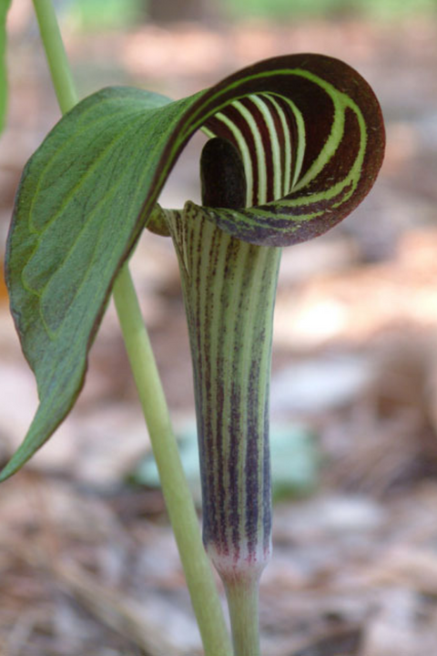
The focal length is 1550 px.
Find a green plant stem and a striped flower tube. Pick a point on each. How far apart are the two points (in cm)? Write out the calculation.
Green plant stem: pixel (244, 615), depth ≈ 31.1 cm
Striped flower tube: pixel (238, 264), depth ≈ 29.0 cm
Difference across the image ≈ 7.0 cm
Depth difference = 31.1 - 29.0 = 2.1 cm
Straight-line distance = sqrt(difference across the image^2 + depth difference^2) = sqrt(7.0^2 + 2.1^2) = 7.3 cm
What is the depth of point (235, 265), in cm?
29.0
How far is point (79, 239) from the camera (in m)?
0.269
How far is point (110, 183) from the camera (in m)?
0.266
